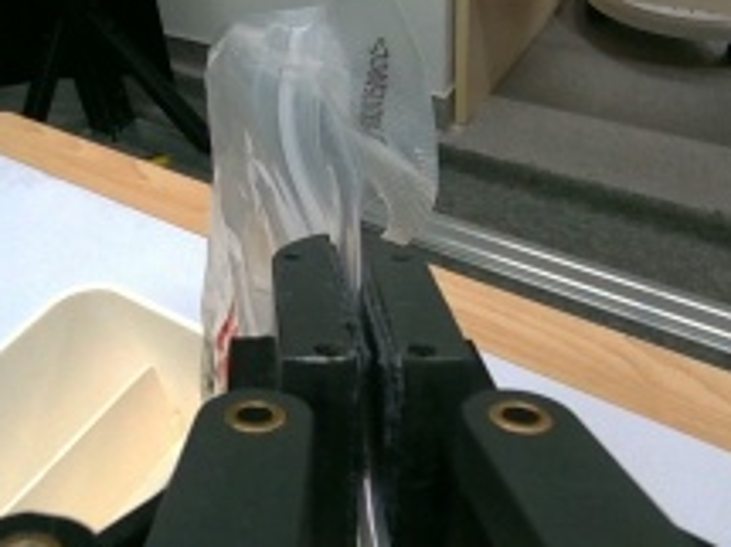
The range from the camera to the spot at (623, 344) is 0.42 m.
The spot at (144, 100) lies at a distance from the spot at (623, 344) of about 1.46 m.
The distance between the camera and the spot at (83, 39) comes out to 1.48 m.
The spot at (253, 5) lies at roughly 1.60 m from the camera.
The distance between the lens and the spot at (83, 487) is 0.31 m.
The direct distance between the spot at (83, 487) and the spot at (83, 39) works out to 1.39 m.
